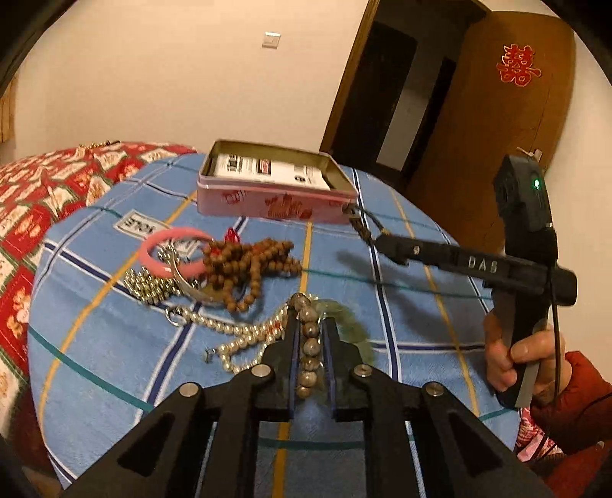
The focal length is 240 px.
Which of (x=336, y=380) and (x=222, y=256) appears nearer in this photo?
(x=336, y=380)

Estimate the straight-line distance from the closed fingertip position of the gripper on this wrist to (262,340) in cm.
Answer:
4.2

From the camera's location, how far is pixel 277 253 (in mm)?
199

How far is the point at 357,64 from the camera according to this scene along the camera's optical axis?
94.8 cm

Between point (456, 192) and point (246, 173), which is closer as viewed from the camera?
point (246, 173)

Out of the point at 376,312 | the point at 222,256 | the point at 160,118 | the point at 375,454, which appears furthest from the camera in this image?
the point at 160,118

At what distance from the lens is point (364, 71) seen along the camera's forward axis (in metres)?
2.046

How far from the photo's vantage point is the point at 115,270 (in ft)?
0.491

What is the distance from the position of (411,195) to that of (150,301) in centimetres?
190.2

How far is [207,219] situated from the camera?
0.815ft

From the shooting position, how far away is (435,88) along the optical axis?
2.140 metres

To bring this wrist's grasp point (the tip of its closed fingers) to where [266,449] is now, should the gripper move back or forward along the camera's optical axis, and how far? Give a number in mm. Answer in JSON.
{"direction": "back", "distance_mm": 32}

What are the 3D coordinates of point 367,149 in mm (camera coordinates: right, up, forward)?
(789, 1514, 2799)

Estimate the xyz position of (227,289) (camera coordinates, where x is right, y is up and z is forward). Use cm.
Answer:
(-5.9, -1.8, 16.4)

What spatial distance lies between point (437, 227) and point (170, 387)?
435 mm

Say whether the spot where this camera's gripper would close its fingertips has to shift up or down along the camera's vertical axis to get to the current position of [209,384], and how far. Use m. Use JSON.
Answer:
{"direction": "down", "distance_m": 0.038}

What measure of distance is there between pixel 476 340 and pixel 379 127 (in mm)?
3115

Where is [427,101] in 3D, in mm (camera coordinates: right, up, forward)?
(1608, 2185, 2306)

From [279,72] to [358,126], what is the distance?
1902 mm

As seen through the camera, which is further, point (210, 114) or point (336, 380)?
point (210, 114)

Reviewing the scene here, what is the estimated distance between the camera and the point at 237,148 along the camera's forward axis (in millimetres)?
339

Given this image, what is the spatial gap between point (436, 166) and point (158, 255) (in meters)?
1.716

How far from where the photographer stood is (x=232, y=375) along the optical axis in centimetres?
13.0

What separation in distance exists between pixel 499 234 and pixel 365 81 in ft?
7.989

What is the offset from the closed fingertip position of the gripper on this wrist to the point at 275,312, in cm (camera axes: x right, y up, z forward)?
(-2.5, -0.2, 4.6)

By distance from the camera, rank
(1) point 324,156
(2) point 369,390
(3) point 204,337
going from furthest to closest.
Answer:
1. (1) point 324,156
2. (3) point 204,337
3. (2) point 369,390

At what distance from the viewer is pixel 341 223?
0.305 metres
